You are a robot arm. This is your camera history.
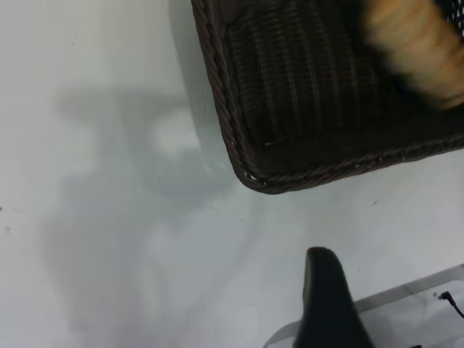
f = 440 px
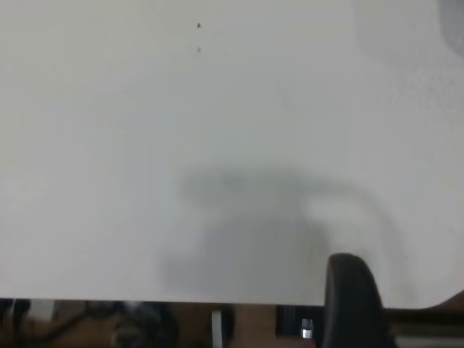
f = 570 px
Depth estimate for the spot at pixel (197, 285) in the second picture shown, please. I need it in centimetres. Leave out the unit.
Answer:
48.2
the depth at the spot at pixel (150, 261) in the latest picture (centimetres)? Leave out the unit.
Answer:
48.6
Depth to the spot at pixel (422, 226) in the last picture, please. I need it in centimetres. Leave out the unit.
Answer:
46.4
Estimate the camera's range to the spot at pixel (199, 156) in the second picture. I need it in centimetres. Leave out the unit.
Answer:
48.3
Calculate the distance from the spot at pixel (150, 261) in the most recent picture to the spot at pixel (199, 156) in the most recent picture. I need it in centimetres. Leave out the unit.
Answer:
9.7
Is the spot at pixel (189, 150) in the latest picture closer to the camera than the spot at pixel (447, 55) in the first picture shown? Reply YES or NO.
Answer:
NO
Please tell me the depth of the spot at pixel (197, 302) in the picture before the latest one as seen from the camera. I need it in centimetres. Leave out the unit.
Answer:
46.7
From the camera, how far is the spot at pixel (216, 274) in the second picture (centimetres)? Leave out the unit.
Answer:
48.0
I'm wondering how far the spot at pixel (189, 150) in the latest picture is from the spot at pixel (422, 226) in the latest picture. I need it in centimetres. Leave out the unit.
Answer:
19.9
